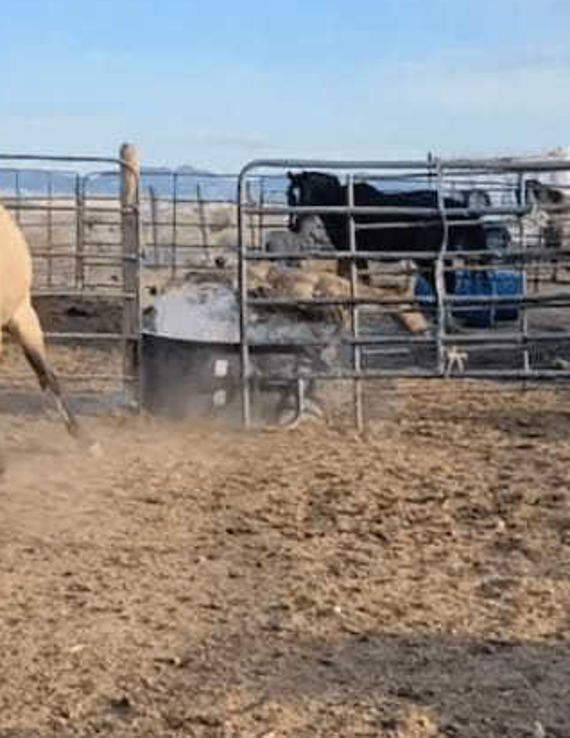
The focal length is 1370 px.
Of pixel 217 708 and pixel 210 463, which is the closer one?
pixel 217 708

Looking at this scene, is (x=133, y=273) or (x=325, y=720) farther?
(x=133, y=273)

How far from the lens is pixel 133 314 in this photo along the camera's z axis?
8.45m

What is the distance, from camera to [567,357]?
38.0 ft

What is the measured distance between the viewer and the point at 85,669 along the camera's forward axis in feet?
12.2

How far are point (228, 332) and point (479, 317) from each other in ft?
18.6

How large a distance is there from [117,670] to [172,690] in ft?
0.73

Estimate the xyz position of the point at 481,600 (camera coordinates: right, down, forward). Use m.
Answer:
(0.64, 0.75, 4.41)

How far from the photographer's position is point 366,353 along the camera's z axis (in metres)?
11.7

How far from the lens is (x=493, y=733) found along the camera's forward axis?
3.29 metres

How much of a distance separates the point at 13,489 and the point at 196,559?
59.2 inches

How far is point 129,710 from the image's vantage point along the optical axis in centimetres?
343

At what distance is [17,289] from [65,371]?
378 cm

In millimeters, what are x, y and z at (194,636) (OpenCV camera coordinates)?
(-269, 796, 4040)

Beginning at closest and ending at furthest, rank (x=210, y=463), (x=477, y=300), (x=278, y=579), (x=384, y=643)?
(x=384, y=643) → (x=278, y=579) → (x=210, y=463) → (x=477, y=300)

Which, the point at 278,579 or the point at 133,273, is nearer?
the point at 278,579

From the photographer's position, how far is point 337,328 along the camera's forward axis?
335 inches

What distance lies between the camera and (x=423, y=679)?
3642 millimetres

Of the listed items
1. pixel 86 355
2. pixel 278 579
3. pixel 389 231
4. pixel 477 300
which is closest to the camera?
pixel 278 579

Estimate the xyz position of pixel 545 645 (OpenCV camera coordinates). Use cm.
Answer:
(76, 80, 395)

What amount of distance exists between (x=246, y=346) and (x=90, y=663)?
4.28 m

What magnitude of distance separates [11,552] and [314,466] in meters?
2.11

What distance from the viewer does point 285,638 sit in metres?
4.00
